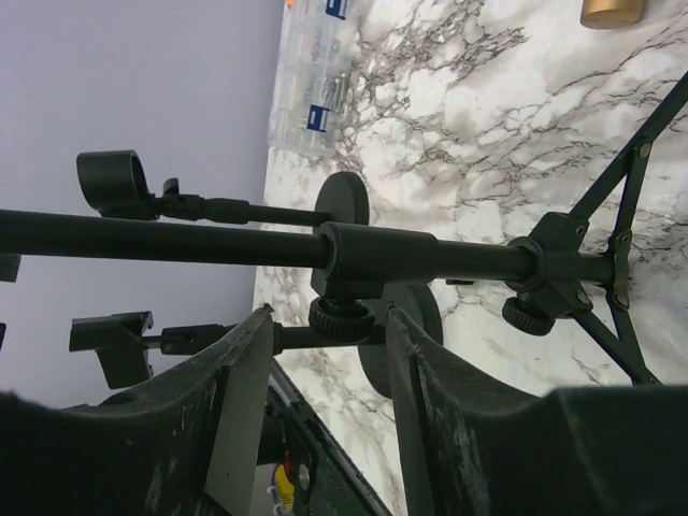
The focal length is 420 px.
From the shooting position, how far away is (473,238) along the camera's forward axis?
293 mm

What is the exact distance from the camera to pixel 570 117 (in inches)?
9.13

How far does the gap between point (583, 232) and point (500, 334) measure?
0.370 ft

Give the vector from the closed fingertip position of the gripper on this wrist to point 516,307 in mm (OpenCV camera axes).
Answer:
(80, 1, 34)

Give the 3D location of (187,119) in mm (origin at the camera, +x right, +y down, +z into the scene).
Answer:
(-277, -244, 730)

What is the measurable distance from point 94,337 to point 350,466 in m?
0.301

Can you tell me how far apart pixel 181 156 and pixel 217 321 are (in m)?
0.313

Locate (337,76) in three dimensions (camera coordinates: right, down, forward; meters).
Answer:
(-0.011, -0.207, 0.475)

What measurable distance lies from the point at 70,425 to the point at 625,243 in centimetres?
21.2

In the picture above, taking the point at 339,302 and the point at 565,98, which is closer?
the point at 339,302

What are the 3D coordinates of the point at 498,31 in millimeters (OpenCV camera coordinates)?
(102, -154, 281)

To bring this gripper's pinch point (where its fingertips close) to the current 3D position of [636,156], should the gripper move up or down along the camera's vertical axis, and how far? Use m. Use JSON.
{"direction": "up", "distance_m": 0.061}

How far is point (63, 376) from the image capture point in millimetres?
717

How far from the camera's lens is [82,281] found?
0.703 m

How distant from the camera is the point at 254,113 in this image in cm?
77.3

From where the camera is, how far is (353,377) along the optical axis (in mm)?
437

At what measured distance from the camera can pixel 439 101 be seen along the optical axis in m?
0.334

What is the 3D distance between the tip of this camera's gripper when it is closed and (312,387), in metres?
0.405

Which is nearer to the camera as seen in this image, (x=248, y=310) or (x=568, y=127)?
(x=568, y=127)

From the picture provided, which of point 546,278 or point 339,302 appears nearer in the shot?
point 339,302

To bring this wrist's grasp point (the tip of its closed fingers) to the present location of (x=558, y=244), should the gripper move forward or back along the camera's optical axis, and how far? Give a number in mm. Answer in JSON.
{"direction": "forward", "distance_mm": 20}

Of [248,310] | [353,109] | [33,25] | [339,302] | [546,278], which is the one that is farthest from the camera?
[248,310]

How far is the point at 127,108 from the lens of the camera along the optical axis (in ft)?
2.259

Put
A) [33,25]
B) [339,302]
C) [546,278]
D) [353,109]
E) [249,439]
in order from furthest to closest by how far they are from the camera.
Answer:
[33,25], [353,109], [546,278], [339,302], [249,439]

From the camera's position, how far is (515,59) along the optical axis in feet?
0.879

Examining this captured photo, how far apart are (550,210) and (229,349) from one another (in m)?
0.206
